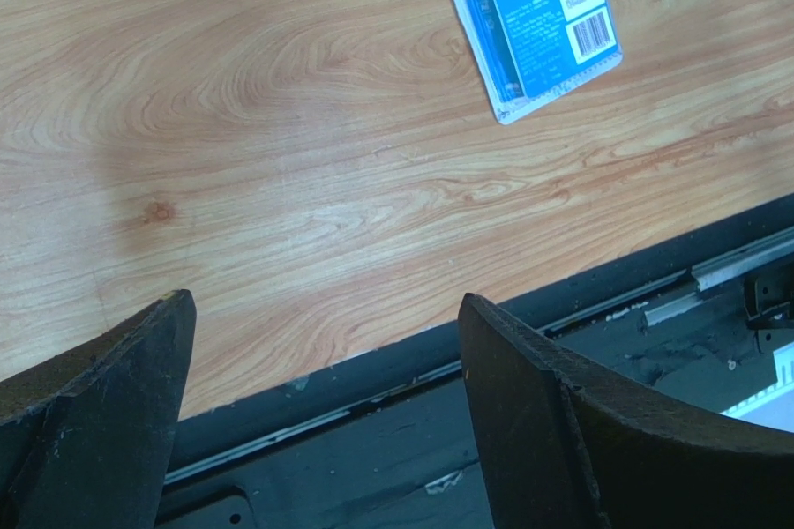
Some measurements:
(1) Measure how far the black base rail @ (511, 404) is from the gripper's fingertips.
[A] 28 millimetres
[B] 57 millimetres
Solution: B
